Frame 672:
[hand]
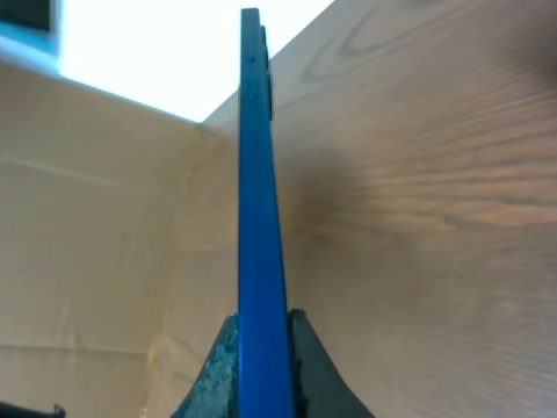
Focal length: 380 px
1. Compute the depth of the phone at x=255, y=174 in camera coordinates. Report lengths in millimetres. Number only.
86
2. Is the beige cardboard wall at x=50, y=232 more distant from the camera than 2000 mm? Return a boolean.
false
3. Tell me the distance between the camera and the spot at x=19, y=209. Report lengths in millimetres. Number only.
745
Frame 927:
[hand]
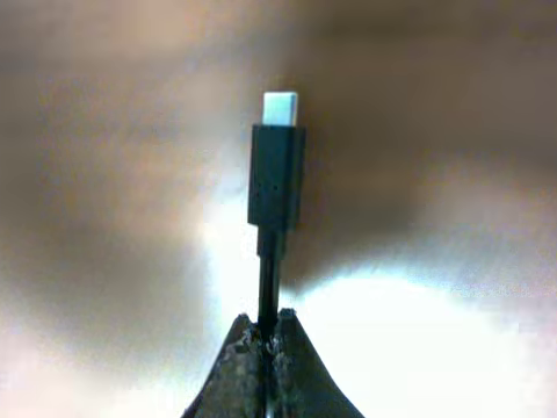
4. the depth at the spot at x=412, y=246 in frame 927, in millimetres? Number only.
95
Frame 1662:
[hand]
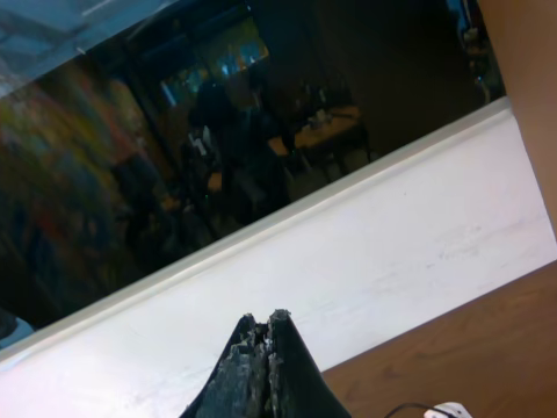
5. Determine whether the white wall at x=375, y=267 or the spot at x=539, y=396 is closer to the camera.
spot at x=539, y=396
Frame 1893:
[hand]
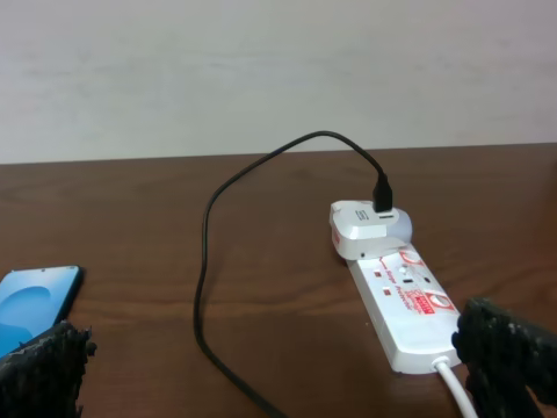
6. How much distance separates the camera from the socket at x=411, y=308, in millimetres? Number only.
299
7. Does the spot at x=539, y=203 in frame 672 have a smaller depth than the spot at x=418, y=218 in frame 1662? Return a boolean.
true
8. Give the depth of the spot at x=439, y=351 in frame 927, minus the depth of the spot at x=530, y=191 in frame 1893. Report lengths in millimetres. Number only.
-429
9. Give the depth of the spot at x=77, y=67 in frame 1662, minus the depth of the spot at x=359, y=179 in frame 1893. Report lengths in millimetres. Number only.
335
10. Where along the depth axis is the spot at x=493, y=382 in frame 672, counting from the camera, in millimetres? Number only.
247
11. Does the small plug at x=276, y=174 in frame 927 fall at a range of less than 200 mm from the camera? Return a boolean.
true
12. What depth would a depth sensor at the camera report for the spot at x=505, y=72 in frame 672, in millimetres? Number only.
292
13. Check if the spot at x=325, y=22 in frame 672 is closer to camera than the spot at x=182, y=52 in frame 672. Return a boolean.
true
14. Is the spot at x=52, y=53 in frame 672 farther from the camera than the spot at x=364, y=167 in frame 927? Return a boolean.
true
